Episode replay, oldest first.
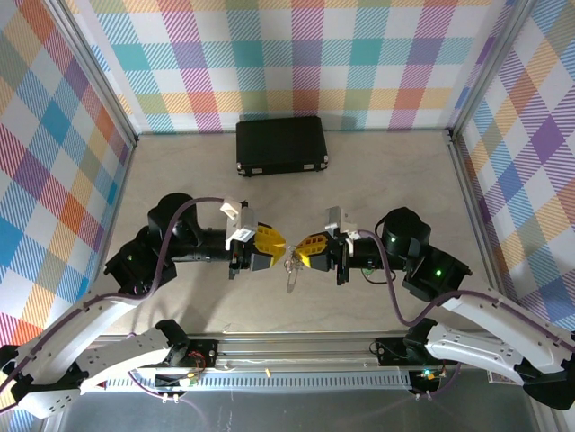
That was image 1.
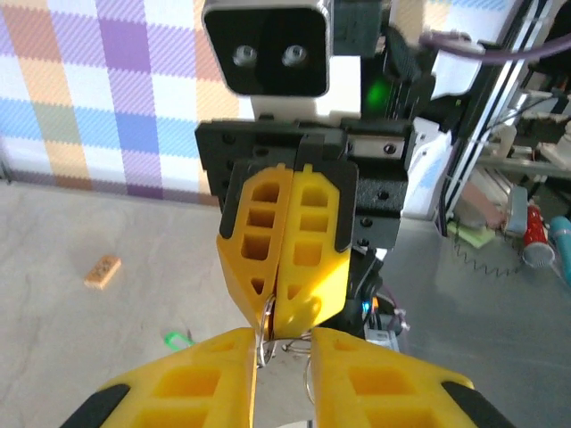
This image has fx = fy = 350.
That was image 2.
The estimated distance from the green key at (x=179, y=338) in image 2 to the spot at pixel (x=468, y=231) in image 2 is 639 millimeters.
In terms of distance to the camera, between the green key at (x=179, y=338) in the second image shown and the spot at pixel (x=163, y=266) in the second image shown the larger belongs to the spot at pixel (x=163, y=266) in the second image shown.
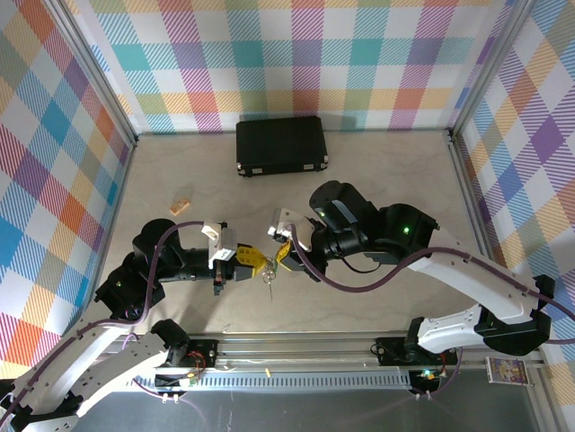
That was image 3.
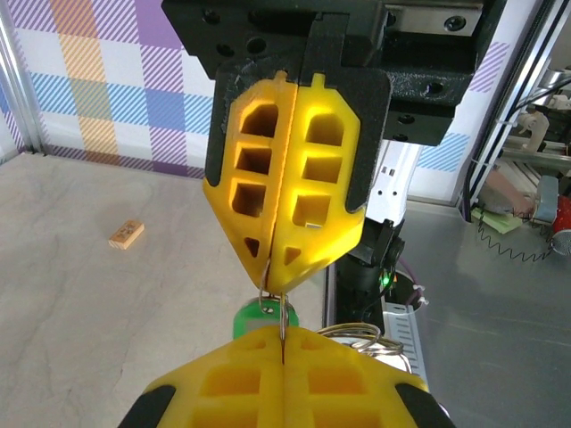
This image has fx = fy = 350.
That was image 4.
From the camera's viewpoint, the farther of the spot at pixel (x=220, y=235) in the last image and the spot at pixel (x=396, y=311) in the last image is the spot at pixel (x=220, y=235) in the last image.
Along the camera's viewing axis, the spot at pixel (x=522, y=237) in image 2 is 777 millimeters out.
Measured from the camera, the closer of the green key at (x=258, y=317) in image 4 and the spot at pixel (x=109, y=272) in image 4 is the green key at (x=258, y=317) in image 4.
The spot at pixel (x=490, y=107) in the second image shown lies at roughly 653 millimeters from the camera.
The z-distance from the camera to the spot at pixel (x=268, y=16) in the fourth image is 106 millimeters.
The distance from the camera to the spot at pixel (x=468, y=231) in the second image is 772 millimeters.
